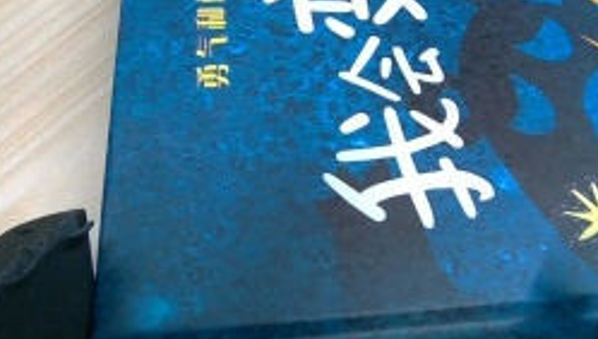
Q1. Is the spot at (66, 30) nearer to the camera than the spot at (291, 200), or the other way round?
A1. The spot at (291, 200).

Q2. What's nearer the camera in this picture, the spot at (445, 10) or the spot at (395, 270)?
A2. The spot at (395, 270).

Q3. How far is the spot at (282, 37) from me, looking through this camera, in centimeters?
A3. 12.0 cm.

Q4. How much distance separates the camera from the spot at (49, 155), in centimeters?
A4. 15.1 cm.

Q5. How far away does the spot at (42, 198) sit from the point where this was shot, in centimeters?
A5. 14.4 cm.

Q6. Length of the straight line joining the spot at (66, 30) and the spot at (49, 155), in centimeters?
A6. 5.1 cm.

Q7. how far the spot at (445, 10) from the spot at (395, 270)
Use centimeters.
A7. 7.4 cm.

